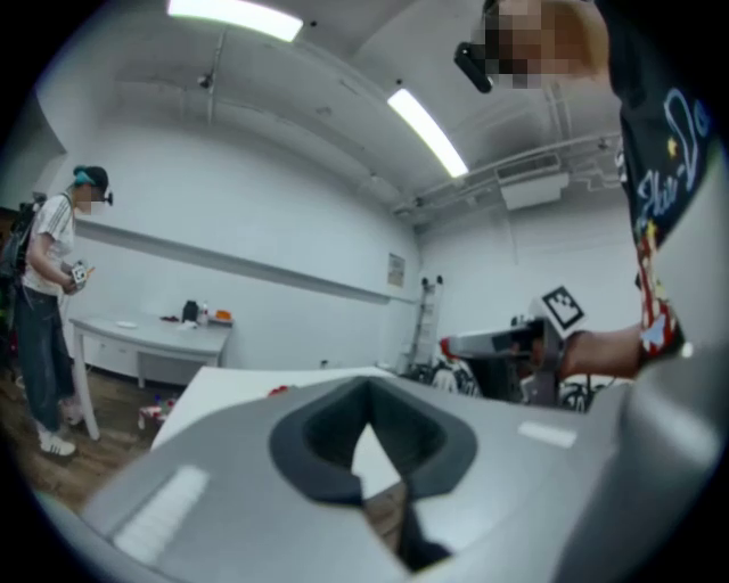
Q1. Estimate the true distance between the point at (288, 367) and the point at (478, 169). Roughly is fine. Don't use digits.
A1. three hundred forty-seven centimetres

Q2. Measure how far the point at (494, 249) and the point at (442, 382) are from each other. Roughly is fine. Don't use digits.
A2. two hundred twenty-three centimetres

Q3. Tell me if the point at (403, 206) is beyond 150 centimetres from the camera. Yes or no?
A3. yes

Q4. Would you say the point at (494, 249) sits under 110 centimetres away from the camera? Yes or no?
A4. no

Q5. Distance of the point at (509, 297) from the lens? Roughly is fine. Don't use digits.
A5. two hundred fifteen centimetres

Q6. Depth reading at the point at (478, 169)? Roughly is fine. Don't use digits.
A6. one hundred sixty-nine centimetres

